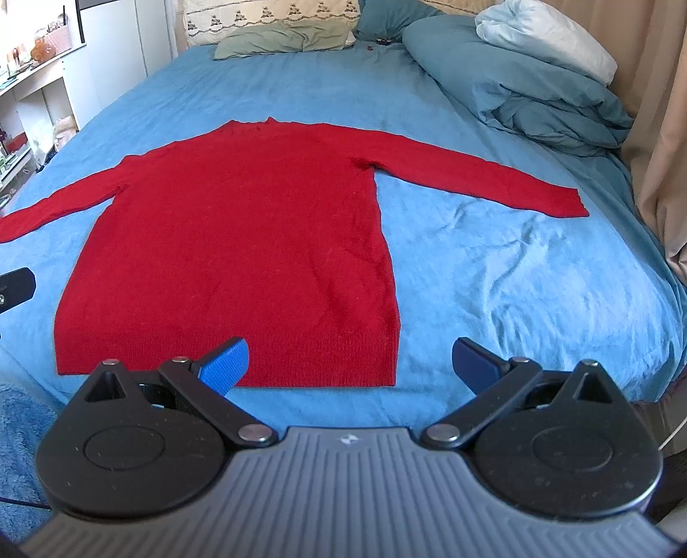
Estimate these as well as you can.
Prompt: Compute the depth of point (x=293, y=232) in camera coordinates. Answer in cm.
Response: Maybe 42.3 cm.

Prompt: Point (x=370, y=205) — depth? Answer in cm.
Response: That's 46.3 cm.

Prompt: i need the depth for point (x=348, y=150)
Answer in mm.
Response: Approximately 576 mm.

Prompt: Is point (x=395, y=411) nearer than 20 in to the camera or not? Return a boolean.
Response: true

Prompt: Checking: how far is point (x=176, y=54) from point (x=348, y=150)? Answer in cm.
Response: I get 172.0 cm.

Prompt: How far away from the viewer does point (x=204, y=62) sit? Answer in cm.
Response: It's 120.5 cm away.

